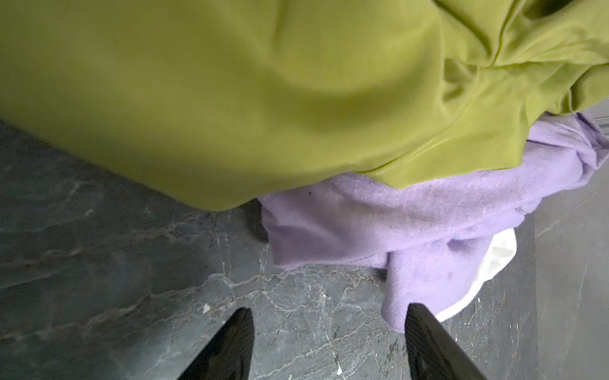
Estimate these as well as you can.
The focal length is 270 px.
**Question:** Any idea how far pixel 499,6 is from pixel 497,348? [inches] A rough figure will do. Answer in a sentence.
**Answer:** The segment joining pixel 499,6 and pixel 497,348 has a length of 17 inches.

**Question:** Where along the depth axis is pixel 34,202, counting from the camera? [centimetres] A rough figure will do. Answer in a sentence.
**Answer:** The depth of pixel 34,202 is 9 centimetres.

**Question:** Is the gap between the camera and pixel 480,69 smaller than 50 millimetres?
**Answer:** No.

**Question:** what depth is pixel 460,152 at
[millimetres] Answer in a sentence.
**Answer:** From where the picture was taken, pixel 460,152 is about 96 millimetres away.

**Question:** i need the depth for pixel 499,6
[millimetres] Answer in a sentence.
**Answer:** The estimated depth of pixel 499,6 from the camera is 69 millimetres.

